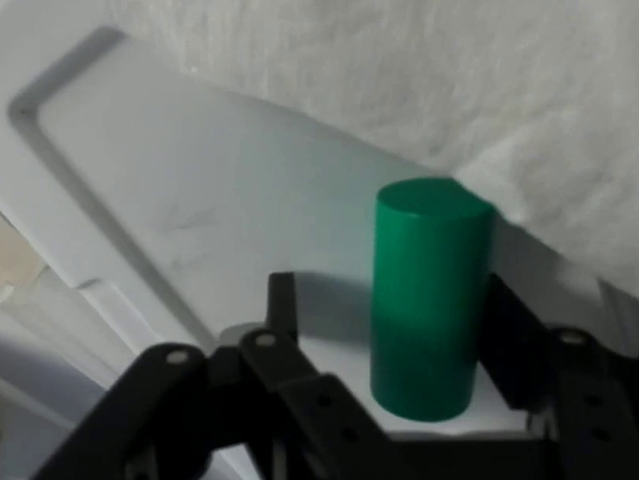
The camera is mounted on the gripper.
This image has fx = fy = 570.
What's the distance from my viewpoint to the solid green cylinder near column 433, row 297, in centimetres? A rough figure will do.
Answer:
~14 centimetres
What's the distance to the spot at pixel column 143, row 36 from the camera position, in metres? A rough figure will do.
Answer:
~0.11 metres
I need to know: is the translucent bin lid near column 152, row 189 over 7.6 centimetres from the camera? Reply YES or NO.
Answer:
YES
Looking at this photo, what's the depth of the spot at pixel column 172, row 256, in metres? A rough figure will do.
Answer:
~0.16 metres
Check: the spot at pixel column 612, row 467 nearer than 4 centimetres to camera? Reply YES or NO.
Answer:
NO
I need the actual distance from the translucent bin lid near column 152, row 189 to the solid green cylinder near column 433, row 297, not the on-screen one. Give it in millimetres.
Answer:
~78 millimetres
